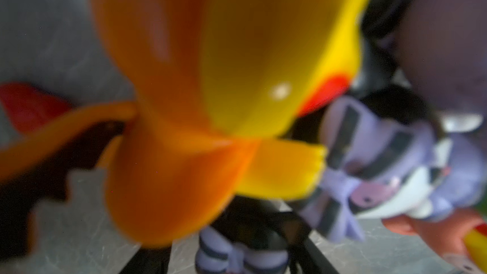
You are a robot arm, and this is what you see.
- In 3D, how far are the fingertips from the black-purple horned figurine near (x=240, y=262)?
- 0.03 m
